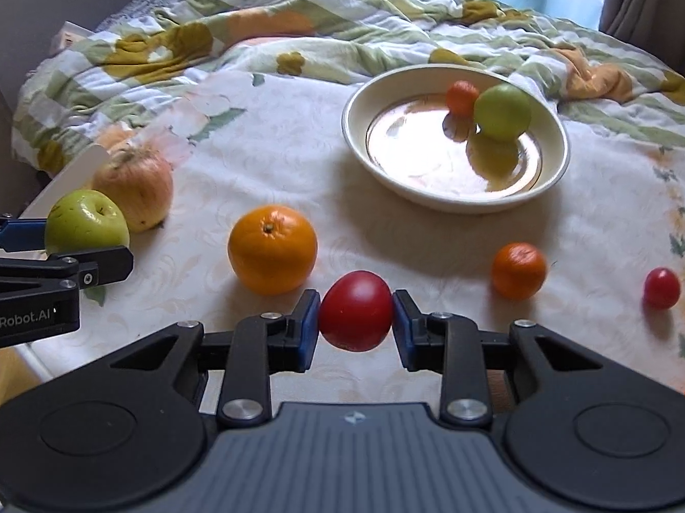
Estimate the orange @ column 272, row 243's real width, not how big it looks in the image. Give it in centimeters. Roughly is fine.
6 cm
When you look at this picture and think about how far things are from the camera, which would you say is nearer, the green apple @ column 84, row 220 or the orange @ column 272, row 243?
The green apple
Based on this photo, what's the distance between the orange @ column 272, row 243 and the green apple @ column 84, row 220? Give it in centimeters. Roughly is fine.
11 cm
